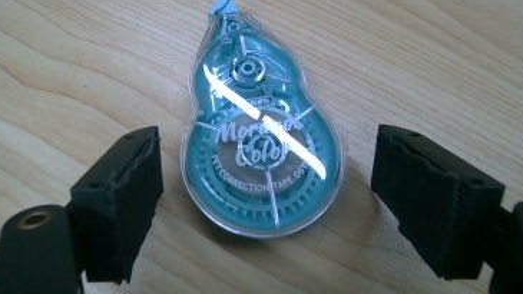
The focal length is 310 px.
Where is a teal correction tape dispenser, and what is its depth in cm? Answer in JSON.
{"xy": [262, 155], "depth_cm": 9.4}
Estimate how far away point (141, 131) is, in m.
0.09
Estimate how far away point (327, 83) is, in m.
0.12
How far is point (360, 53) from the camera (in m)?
0.13
